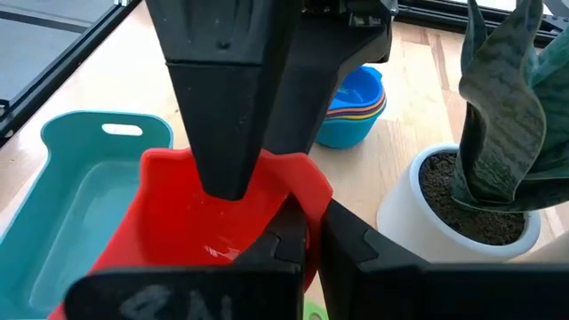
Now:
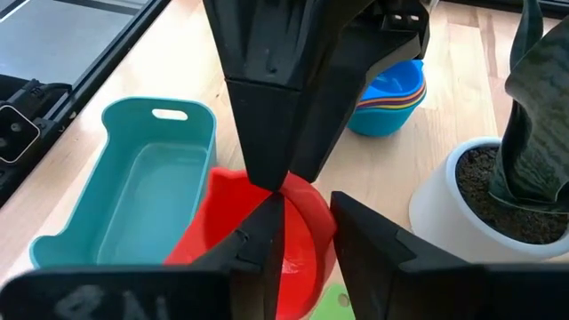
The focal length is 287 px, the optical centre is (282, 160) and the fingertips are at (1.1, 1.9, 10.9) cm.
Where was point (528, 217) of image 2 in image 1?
[489, 219]
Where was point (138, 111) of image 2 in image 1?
[85, 126]
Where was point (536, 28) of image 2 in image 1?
[480, 34]
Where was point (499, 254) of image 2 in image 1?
[464, 257]
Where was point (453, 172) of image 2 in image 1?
[417, 179]
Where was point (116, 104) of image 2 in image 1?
[58, 118]
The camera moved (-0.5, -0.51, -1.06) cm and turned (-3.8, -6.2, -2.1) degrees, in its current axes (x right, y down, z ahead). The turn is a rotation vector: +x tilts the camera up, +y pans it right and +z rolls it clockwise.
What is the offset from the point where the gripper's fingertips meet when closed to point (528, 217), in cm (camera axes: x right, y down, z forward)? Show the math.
Same point in image 1: (489, 219)
Lens distortion: small
Without the rotation = (489, 219) rotated by (3.8, 6.2, 2.1) degrees = (535, 212)
Parallax in x = 535 - 528 = 7 px, too small to triangulate
Depth: about 20.4 cm
Right of the camera: about 17.8 cm
Down from the camera: about 4.1 cm
Offset = (right, down, depth) - fingertips = (17.8, 4.1, 20.4) - (1.1, 1.9, 10.9) = (16.7, 2.2, 9.5) cm
Would the fingertips close on that exact spot? no
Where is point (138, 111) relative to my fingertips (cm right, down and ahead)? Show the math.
Same point in image 1: (85, 126)
Lens distortion: small, but the parallax is too slight for a reliable depth
Depth: about 26.6 cm
Right of the camera: about -13.5 cm
Down from the camera: about -4.5 cm
Offset = (right, down, depth) - fingertips = (-13.5, -4.5, 26.6) - (1.1, 1.9, 10.9) = (-14.6, -6.4, 15.7) cm
Would the fingertips close on that exact spot? no
